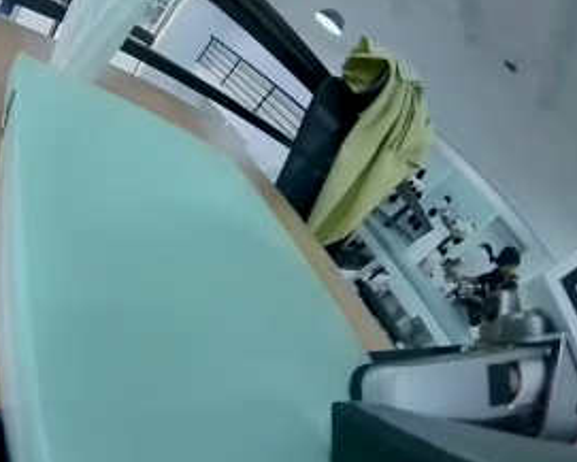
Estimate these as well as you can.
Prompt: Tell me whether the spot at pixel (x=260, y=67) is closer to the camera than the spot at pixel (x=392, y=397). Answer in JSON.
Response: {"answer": false}

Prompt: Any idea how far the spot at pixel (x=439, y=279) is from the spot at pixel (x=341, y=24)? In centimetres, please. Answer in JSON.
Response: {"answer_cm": 494.9}

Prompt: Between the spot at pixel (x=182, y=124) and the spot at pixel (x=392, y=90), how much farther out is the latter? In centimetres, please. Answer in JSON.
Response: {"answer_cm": 40.1}

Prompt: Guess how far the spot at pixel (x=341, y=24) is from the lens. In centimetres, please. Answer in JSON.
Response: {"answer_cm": 524.8}

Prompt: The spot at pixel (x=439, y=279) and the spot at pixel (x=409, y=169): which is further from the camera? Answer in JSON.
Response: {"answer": "spot at pixel (x=439, y=279)"}

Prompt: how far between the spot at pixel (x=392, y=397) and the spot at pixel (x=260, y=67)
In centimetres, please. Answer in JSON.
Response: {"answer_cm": 744.0}

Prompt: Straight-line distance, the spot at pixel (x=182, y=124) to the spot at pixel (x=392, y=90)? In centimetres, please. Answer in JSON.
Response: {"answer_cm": 62.3}

